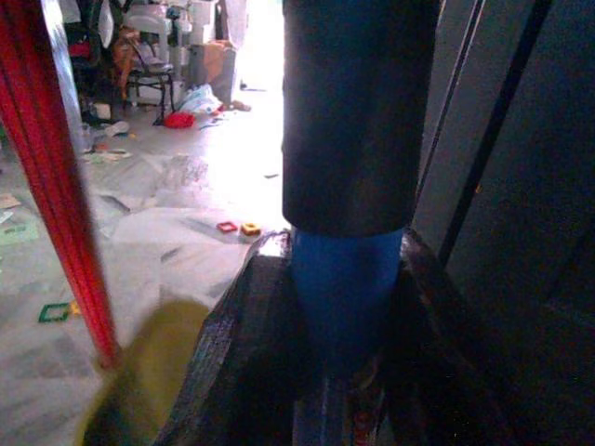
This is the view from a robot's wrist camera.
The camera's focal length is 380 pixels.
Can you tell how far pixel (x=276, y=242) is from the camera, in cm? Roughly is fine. 8 centimeters
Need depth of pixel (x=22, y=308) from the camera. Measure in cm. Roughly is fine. 96 centimeters
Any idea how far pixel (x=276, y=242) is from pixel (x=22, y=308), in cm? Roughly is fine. 116 centimeters
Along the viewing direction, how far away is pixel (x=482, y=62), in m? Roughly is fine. 0.37 meters
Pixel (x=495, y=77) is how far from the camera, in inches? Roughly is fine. 15 inches
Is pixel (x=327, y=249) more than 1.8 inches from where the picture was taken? yes
